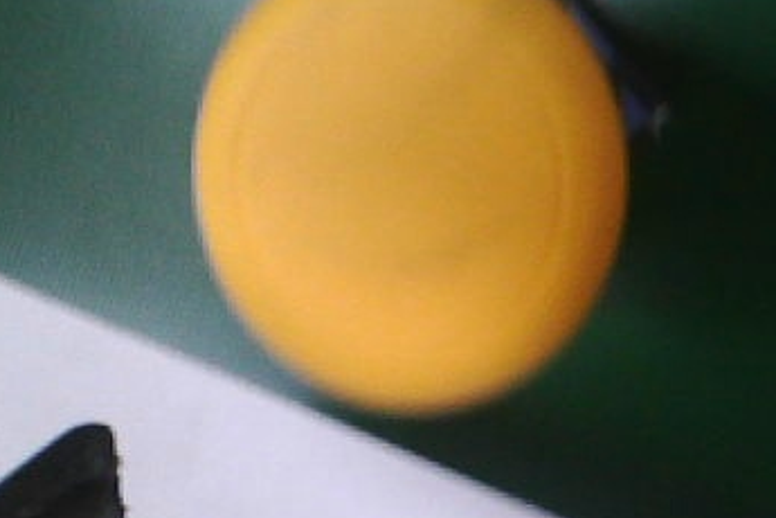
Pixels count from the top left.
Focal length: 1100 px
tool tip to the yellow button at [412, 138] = 4 cm
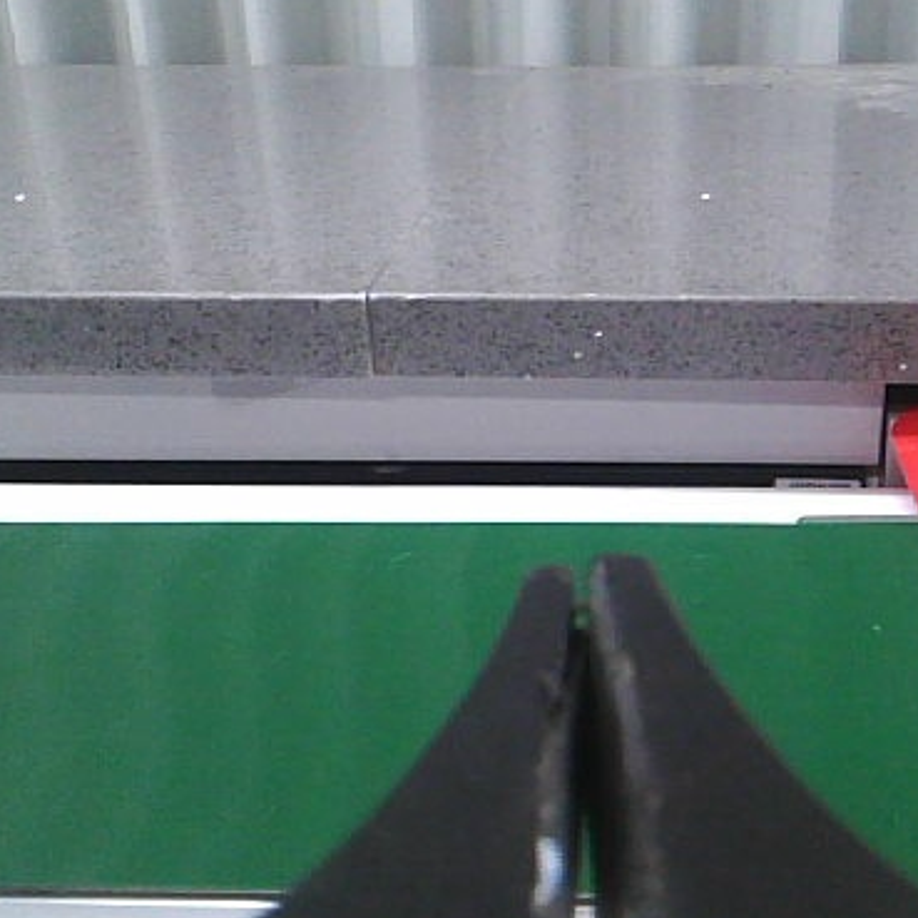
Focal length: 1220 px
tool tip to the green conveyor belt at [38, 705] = 25 cm
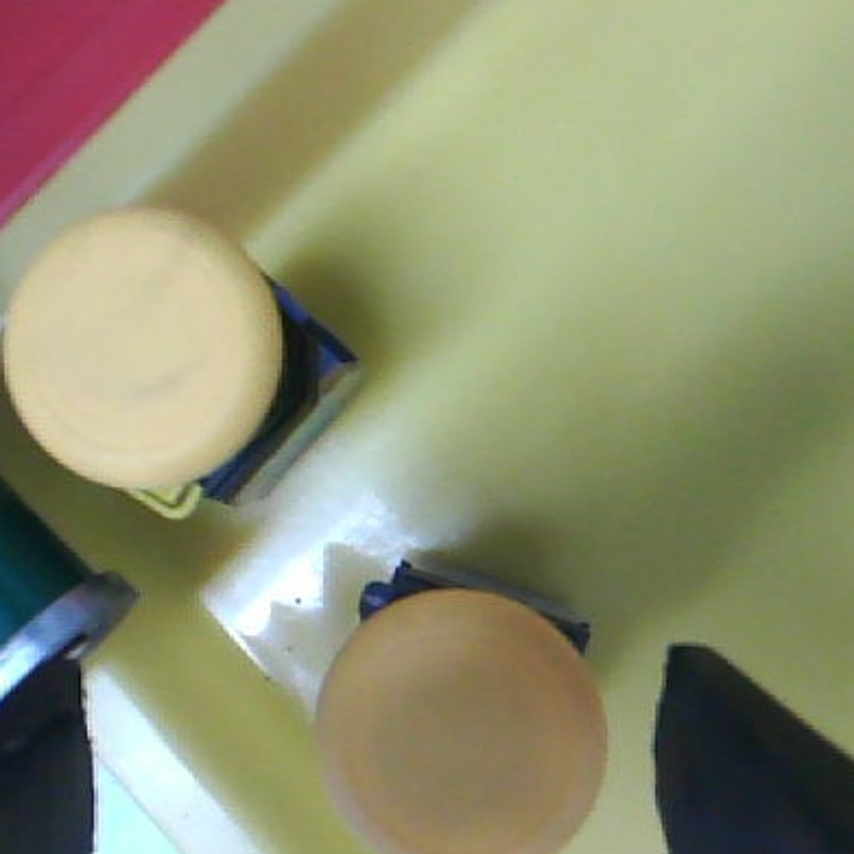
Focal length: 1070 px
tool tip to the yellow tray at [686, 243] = 13 cm
